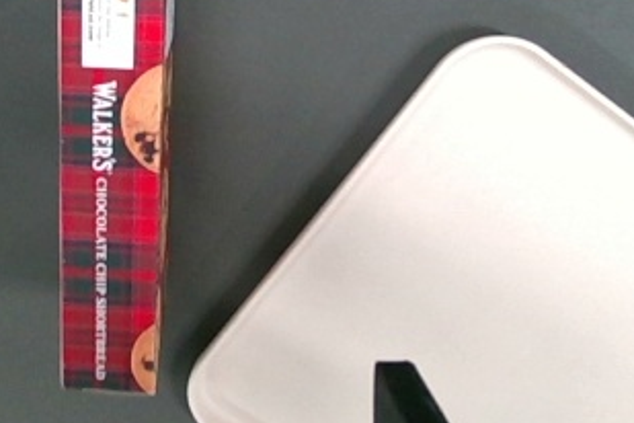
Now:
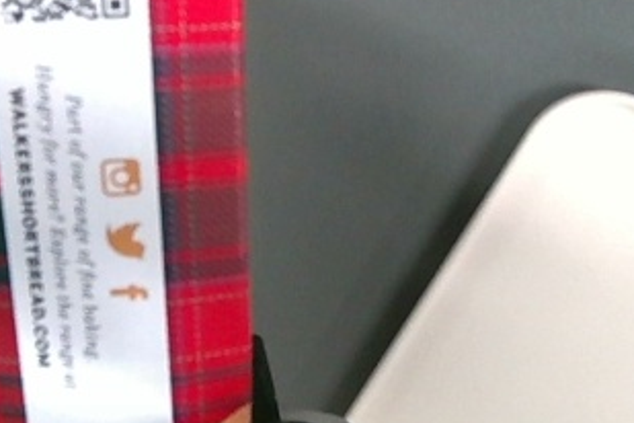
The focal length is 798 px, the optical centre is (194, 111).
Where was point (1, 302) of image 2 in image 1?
moved
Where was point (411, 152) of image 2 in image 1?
[333, 69]
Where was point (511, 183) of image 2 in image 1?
[418, 110]
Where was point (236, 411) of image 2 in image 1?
moved
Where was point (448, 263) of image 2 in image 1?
[351, 177]
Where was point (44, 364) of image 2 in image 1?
moved
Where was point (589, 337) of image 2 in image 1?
[464, 259]
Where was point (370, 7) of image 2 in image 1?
out of view
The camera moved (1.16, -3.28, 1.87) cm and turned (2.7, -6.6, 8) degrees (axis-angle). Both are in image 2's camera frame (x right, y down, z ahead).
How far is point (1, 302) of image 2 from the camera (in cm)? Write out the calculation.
Same point in image 1: it moved, so can't triangulate
Estimated depth ~ 9.9 cm
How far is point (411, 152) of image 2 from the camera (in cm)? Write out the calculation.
Same point in image 1: (333, 69)
Lens distortion: small
Corrected for the turn = (333, 69) rotated by (-2.7, 6.6, -8) degrees = (425, 80)
Disparity in y = 80 - 152 = -72 px
Pixels from centre = 80 - 111 = -31 px
Depth = (focal length * move down - pixels from centre * move ahead) / disparity = (798 * (-3.28) - (-31) * 1.87) / (-72) = (-2617.44 - (-57.97)) / (-72) = -2559.47 / (-72) = 35.5 cm
